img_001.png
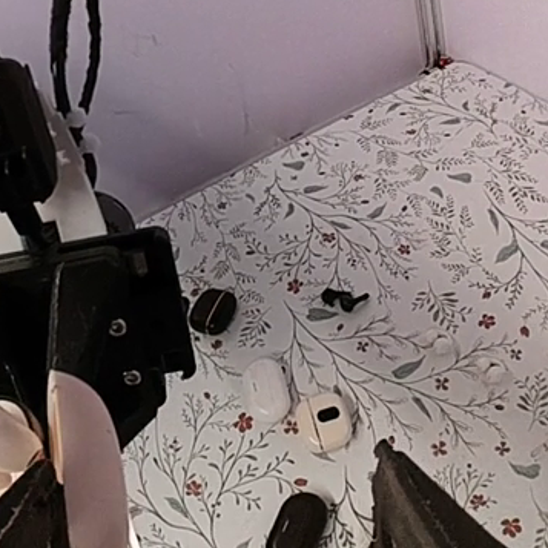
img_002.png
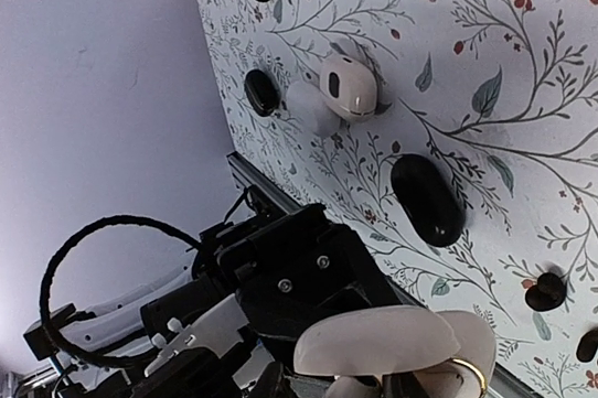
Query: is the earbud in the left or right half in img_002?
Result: right
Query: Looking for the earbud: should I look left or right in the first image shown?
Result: left
